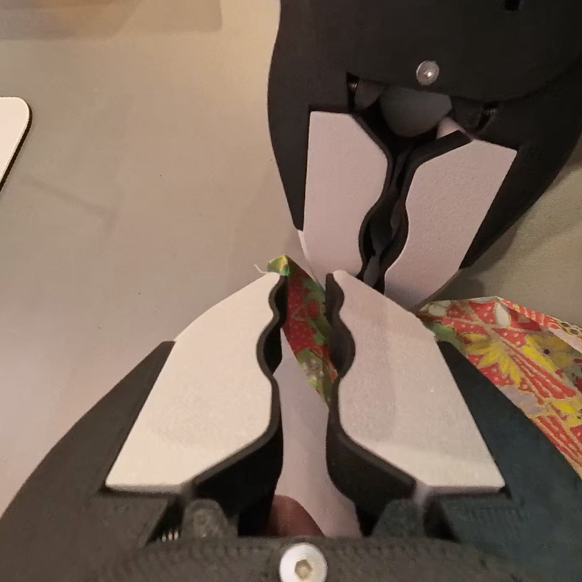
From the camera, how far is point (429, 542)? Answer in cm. approximately 5 centimetres
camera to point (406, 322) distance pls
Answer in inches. approximately 4 inches
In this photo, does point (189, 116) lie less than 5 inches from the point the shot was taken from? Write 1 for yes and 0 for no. 0
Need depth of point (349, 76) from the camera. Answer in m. approximately 0.11 metres
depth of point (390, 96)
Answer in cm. approximately 12 centimetres
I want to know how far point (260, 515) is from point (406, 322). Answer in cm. approximately 11 centimetres
